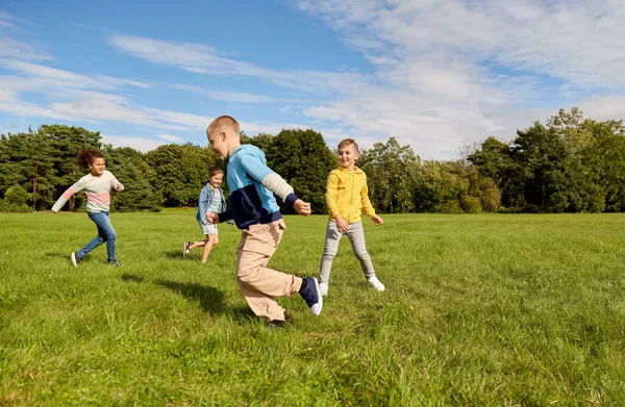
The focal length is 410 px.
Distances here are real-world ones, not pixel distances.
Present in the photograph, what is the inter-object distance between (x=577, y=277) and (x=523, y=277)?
834 mm

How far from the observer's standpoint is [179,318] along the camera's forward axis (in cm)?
425

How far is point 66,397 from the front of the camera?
96.3 inches

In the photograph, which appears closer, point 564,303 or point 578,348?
point 578,348

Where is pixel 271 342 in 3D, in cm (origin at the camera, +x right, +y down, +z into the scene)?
(-35, 119, 346)

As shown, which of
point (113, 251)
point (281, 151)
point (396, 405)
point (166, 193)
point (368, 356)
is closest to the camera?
point (396, 405)

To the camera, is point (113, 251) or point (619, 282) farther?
point (113, 251)

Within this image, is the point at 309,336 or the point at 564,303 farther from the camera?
the point at 564,303

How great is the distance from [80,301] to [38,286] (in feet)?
3.36

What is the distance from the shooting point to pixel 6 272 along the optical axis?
6.22m

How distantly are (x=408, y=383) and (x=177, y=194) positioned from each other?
229 ft

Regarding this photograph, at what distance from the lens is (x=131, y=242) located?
1266 centimetres

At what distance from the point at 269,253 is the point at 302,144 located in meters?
49.9

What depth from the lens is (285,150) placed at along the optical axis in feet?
173

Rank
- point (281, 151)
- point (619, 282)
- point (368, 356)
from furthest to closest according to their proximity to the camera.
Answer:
1. point (281, 151)
2. point (619, 282)
3. point (368, 356)

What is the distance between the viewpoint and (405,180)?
52188 millimetres

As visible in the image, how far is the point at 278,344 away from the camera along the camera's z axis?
3436 mm

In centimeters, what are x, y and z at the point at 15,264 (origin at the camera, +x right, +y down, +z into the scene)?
(-519, 107, 707)

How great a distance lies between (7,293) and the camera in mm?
4727

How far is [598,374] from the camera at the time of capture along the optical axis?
302 centimetres

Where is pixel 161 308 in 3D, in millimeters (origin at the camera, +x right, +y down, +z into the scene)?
(-1655, 1157, 4453)

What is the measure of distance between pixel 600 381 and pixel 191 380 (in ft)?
9.51

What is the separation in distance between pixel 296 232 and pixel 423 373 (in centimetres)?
1508
